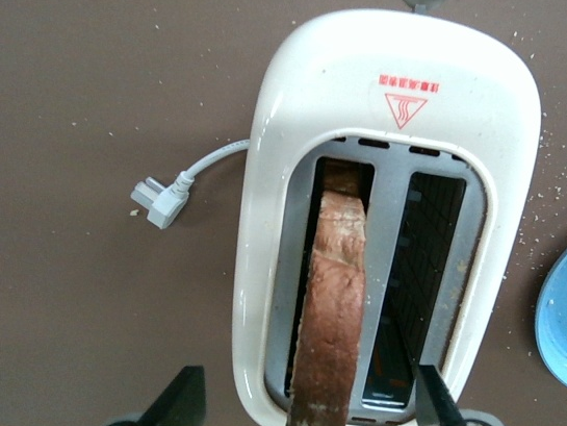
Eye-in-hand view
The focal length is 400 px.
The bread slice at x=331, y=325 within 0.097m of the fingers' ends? Yes
